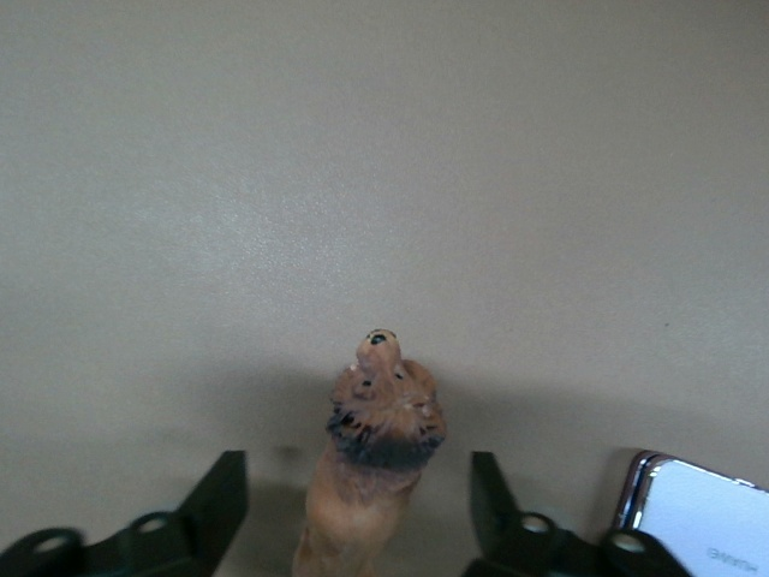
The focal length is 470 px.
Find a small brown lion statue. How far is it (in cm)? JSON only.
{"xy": [375, 464], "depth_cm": 12.7}
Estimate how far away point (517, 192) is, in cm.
19.5
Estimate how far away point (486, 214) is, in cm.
19.3
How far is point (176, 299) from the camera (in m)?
0.18
